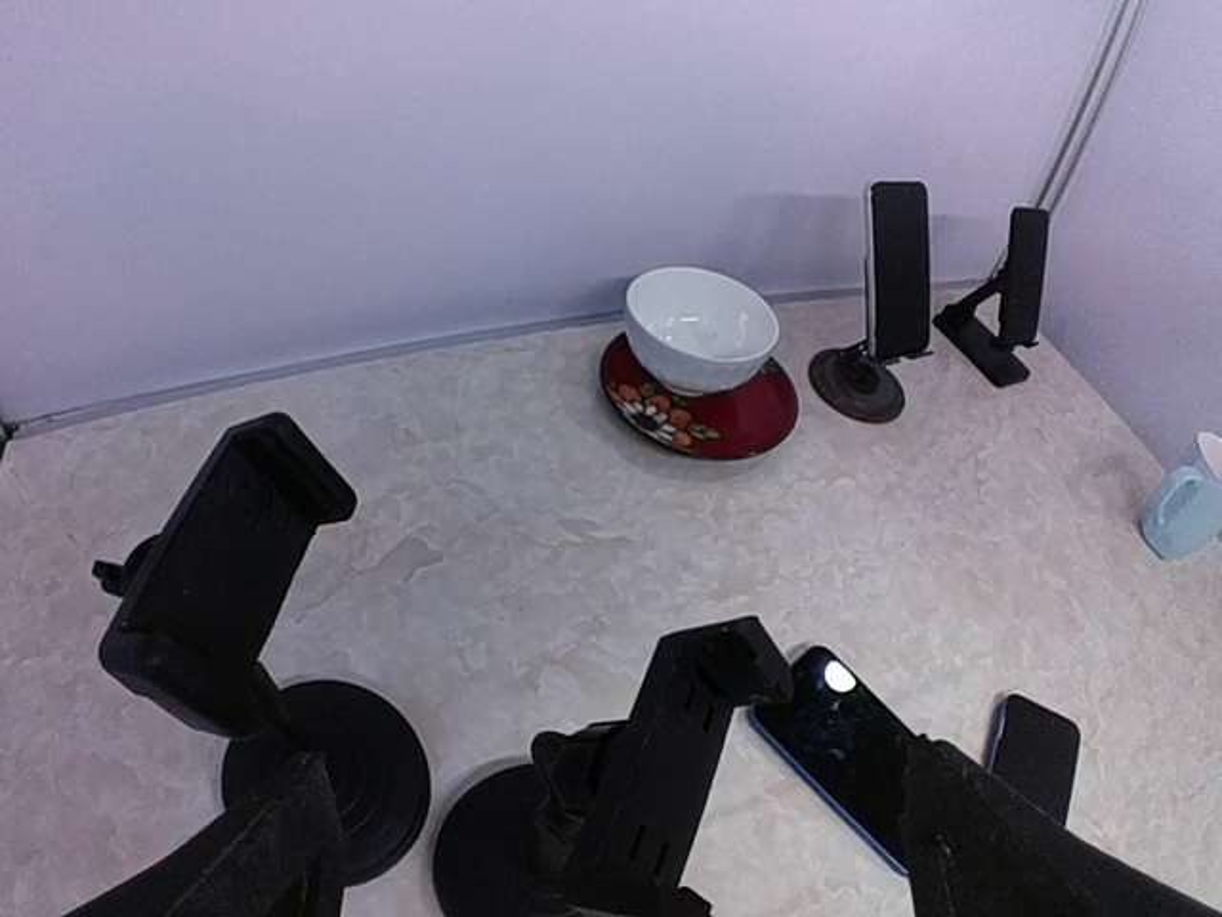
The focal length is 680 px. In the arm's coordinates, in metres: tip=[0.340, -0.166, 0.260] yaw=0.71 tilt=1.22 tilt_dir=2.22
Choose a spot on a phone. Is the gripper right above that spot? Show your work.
Phone: at (850, 744)
Spot straight below the gripper: (595, 833)
Gap right in the image ≈ 0.175 m
Gap up in the image ≈ 0.091 m
Image right, in the arm's axes = (cos(yaw), sin(yaw)) = (cos(0.71), sin(0.71)) = (0.758, 0.652)
Image up, in the arm's axes = (-sin(yaw), cos(yaw)) = (-0.652, 0.758)
Move = gap right · image right + gap up · image up = 0.175 · (0.758, 0.652) + 0.091 · (-0.652, 0.758) = (0.073, 0.183) m
Target = tip + move = (0.340, -0.166) + (0.073, 0.183) = (0.413, 0.017) m
Length of the move = √(0.073² + 0.183²) = 0.197 m
Lined up (within 0.02 m)? 0.197 ≥ 0.02, so no
